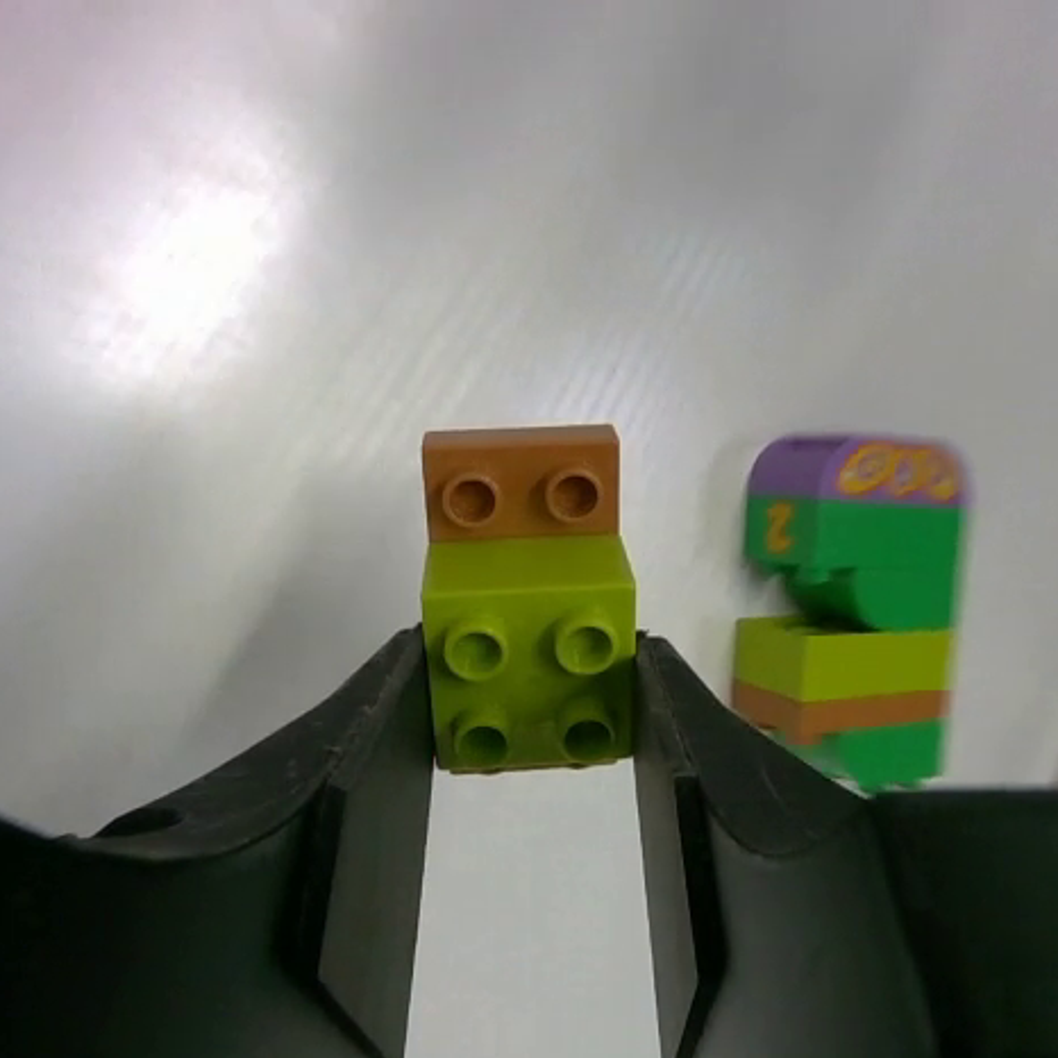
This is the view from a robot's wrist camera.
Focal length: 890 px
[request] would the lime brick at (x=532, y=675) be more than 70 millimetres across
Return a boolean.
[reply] false
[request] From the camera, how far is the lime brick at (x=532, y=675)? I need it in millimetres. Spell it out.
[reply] one hundred thirty-four millimetres
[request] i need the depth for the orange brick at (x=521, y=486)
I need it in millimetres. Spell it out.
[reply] one hundred forty-three millimetres
